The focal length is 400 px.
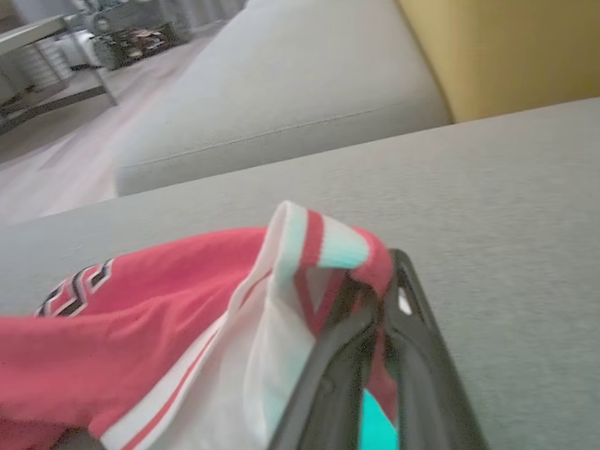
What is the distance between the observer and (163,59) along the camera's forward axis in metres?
2.96

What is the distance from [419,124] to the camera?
0.59m

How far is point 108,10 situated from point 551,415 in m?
3.63

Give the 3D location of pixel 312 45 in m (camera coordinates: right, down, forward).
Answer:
(0.025, -0.349, 0.795)

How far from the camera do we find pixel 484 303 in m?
0.22

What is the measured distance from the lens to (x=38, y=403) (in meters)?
0.21

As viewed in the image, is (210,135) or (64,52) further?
(64,52)

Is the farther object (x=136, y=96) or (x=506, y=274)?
(x=136, y=96)

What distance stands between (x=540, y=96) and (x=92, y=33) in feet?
11.31

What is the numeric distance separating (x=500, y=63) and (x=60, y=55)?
3583 mm

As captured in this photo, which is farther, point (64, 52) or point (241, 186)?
point (64, 52)

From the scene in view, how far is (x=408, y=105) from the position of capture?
0.59 metres

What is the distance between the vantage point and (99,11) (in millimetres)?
3107

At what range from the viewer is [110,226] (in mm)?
453

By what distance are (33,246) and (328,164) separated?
321 millimetres

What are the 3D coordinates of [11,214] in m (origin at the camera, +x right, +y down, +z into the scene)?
(-1.005, -0.035, 1.599)

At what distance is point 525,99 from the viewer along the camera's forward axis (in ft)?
1.62
